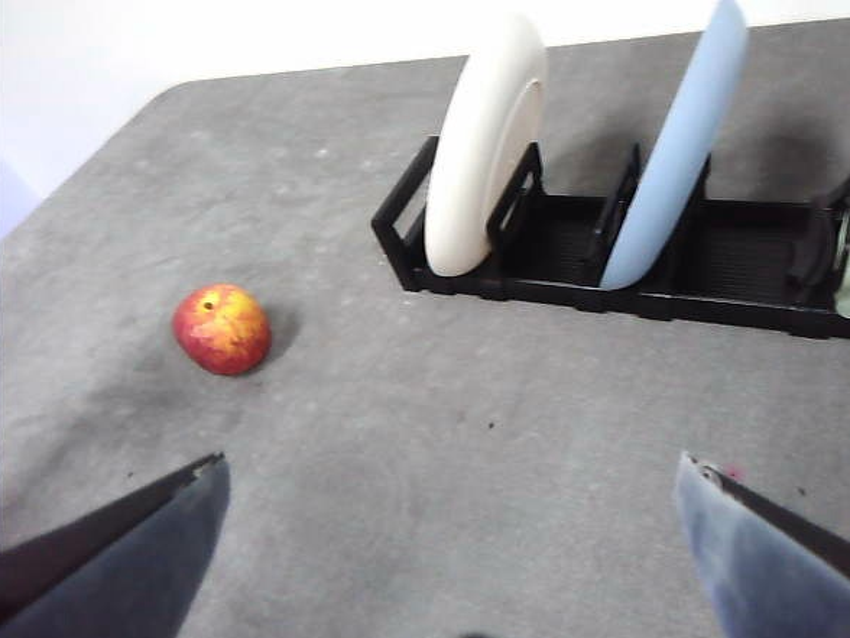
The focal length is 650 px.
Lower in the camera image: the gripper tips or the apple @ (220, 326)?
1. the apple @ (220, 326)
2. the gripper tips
2
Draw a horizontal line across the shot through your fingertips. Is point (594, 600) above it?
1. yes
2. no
2
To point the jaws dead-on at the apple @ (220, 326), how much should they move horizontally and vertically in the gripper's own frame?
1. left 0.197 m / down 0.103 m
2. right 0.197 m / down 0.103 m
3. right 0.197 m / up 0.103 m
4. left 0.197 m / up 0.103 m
1
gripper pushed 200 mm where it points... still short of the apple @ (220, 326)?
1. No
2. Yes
2
